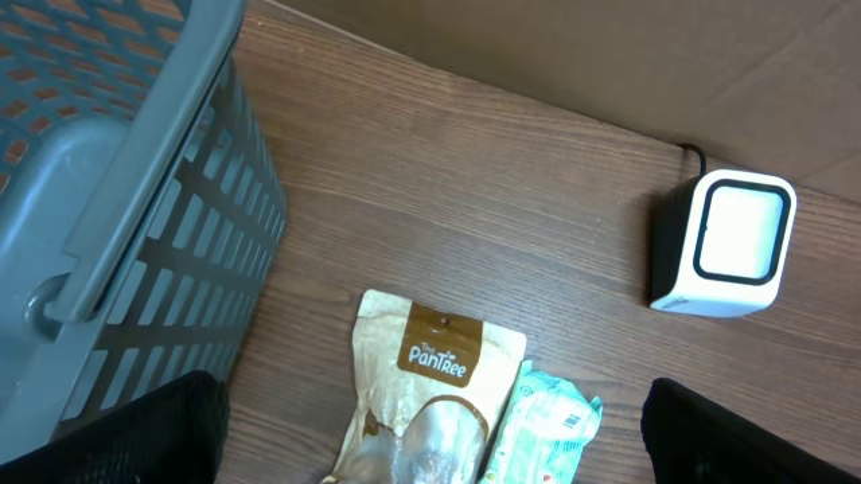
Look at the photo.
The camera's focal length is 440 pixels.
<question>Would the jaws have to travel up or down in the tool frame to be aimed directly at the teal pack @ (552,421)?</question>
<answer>Down.</answer>
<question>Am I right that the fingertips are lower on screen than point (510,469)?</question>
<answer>No.</answer>
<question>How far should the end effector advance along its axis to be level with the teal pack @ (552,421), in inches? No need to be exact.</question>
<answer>8 in.</answer>
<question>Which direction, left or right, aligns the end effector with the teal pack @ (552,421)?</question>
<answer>Right.</answer>
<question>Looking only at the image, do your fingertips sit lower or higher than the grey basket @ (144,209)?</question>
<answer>Lower.</answer>
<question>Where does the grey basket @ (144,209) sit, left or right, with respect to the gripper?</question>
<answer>Left.</answer>
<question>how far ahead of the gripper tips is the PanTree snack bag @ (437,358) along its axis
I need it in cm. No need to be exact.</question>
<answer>22 cm.</answer>
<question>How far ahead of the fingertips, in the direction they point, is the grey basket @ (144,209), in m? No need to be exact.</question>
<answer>0.07 m.</answer>
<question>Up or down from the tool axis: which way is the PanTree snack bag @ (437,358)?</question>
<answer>Down.</answer>
